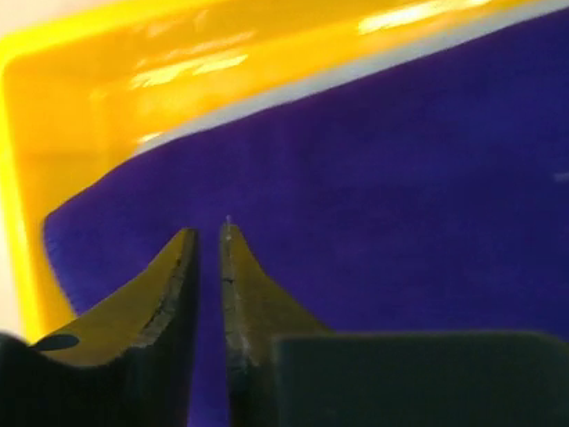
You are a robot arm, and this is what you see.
Question: How far does the arm still need to advance before the fingertips are even with the yellow tray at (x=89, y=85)? Answer in a sentence.
Answer: The approach depth from the fingertips to the yellow tray is about 4.3 inches.

Question: Do I correct left or right to get aligned with the deep purple towel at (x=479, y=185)? Answer in a sentence.
Answer: In the photo, the deep purple towel is found to the right of the gripper.

Question: Tell me whether the yellow tray sits left of the fingers. Reply YES or NO.
Answer: YES

Question: camera to the deep purple towel distance pls
Answer in a sentence.
Answer: The deep purple towel lies at roughly 7.3 inches from the camera.

